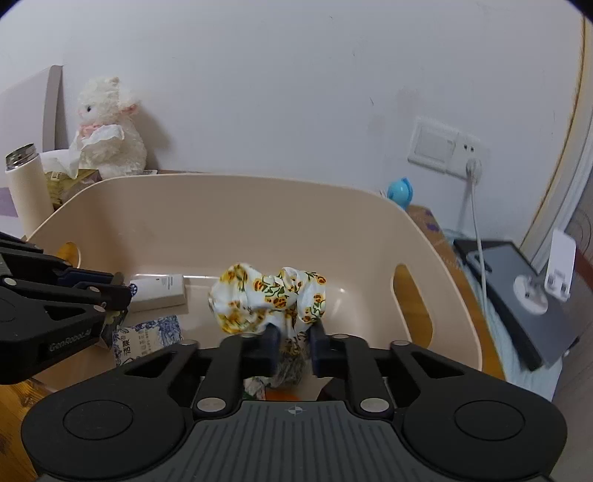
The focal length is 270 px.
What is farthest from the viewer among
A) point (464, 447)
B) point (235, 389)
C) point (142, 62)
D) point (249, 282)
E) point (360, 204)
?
point (142, 62)

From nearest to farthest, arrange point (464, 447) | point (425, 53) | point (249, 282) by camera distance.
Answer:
point (464, 447) → point (249, 282) → point (425, 53)

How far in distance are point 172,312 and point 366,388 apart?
0.757 ft

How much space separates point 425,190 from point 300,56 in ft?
1.125

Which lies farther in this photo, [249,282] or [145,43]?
[145,43]

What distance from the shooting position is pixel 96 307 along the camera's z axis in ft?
0.369

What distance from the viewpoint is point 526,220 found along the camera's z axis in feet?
1.616

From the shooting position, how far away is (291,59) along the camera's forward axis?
0.372m

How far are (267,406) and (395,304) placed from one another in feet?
0.565

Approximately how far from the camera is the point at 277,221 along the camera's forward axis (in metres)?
0.251

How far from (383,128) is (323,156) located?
0.121m

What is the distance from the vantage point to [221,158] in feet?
1.632

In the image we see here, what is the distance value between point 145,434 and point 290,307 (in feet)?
0.291

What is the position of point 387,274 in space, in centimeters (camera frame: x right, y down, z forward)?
(8.0, 1.3, 22.7)

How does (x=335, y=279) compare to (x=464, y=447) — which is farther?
(x=335, y=279)

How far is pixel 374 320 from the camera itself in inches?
9.35

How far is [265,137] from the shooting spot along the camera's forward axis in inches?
18.35

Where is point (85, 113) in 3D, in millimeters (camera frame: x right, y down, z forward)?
(-365, -257, 332)

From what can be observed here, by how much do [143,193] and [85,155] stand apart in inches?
10.23

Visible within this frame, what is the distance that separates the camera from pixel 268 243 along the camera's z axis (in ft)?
0.863

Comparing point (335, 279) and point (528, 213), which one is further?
point (528, 213)

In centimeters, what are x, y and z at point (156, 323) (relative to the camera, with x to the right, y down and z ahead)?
(-11.6, 5.4, 21.2)

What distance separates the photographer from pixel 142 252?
26.2 cm
